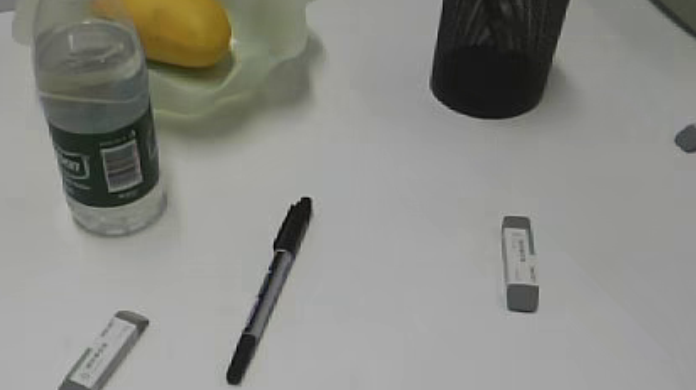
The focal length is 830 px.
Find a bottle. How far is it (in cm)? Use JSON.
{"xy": [85, 44], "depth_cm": 41.5}
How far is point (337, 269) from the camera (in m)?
0.475
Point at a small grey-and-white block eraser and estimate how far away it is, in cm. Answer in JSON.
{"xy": [517, 238], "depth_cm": 47.1}
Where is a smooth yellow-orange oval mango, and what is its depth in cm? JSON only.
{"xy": [183, 27], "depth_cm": 57.1}
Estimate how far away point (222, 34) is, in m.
0.581
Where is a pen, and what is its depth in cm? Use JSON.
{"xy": [296, 222], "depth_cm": 48.7}
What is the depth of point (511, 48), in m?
0.522
